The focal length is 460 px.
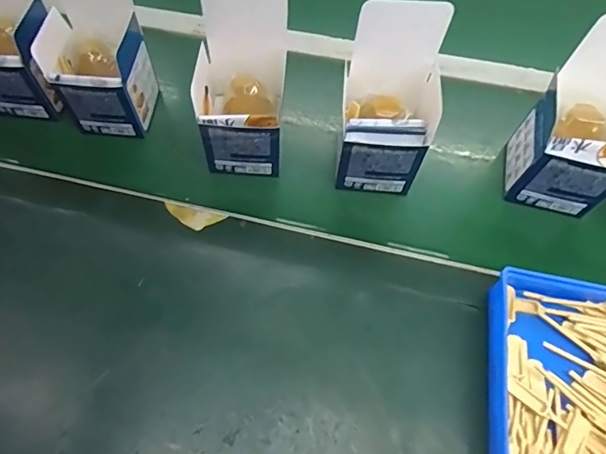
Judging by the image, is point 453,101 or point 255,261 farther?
point 453,101

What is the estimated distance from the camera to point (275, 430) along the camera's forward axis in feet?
1.330

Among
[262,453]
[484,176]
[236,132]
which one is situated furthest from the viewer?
[484,176]

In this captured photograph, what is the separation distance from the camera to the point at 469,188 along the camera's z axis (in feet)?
1.770

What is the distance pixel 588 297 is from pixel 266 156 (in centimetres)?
33.3

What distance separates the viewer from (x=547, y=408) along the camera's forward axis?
40.4 centimetres

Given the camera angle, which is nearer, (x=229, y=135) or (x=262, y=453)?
(x=262, y=453)

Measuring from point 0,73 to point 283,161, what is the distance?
12.81 inches

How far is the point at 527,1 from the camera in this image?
2.380 ft

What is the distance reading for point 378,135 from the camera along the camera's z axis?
44.6 cm

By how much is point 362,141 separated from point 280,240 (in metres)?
0.132

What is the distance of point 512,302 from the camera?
0.445m

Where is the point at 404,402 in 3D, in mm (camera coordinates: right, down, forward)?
(87, 152, 420)

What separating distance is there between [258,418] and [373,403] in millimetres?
102

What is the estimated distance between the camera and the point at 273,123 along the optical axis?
1.441 feet

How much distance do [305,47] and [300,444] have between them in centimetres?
45.6

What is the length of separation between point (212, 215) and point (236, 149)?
0.076 meters

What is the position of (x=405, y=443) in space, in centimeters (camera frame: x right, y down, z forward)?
(8.4, 18.0, 40.7)

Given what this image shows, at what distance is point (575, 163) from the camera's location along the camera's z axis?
44.2 cm

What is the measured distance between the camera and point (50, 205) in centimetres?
49.2

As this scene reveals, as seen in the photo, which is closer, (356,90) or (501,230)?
(356,90)

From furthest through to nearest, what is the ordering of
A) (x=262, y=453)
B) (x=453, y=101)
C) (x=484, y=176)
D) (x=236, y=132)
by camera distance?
(x=453, y=101) → (x=484, y=176) → (x=236, y=132) → (x=262, y=453)

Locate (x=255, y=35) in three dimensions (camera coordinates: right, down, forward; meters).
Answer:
(-0.047, -0.187, 0.428)
